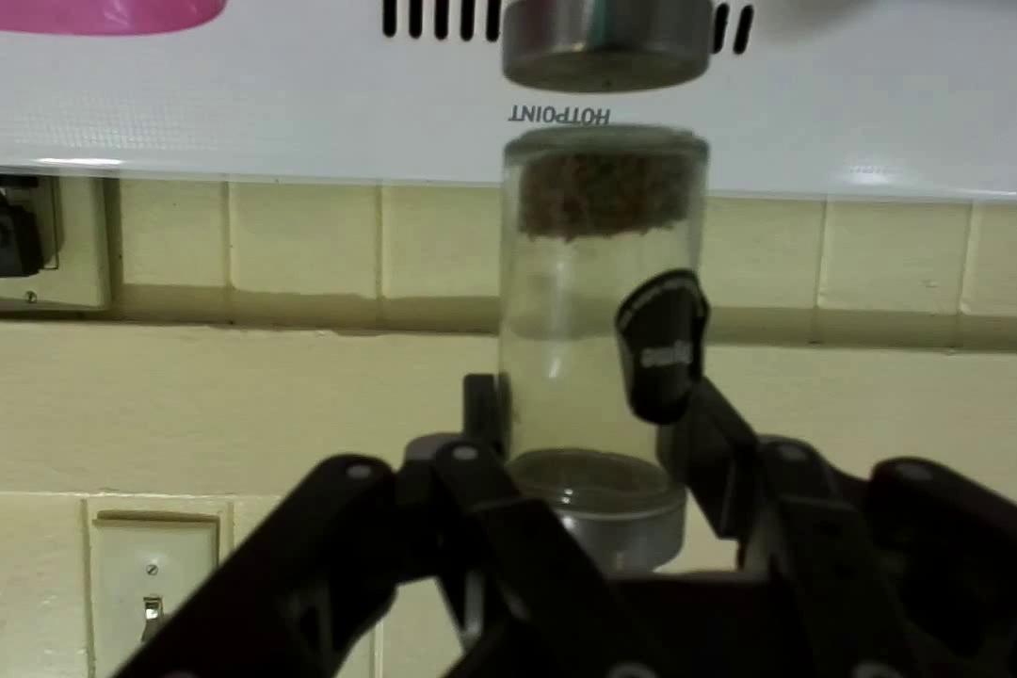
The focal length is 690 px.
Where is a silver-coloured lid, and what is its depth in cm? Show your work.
Pixel: (583, 45)
Edge pixels: (502, 46), (710, 46)
Span in pixels = 710 - 502 = 208 px
Physical span: about 4.3 cm
Depth = focal length * physical span / span in pixels = 690 * 4.3 / 208 = 14.3 cm
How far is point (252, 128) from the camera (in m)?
0.313
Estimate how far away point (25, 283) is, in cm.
37.1
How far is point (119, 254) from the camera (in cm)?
38.0
